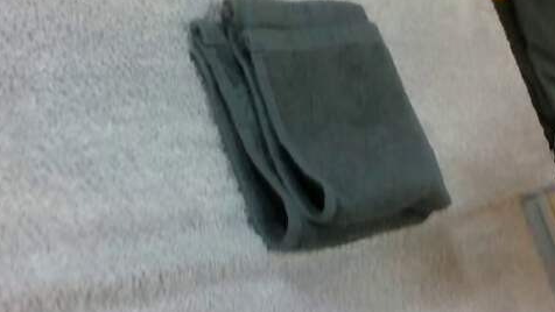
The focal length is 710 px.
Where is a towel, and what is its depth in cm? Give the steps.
Pixel: (325, 146)
Endpoints: (274, 0), (360, 237)
Span in pixels = sqrt((360 - 274)**2 + (237 - 0)**2) = 252 px
True span ~ 15.1 cm
Distance = focal length * true span / span in pixels = 710 * 15.1 / 252 = 42.5 cm
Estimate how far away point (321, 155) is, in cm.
40.0
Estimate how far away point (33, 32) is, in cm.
32.2
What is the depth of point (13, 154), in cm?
29.8
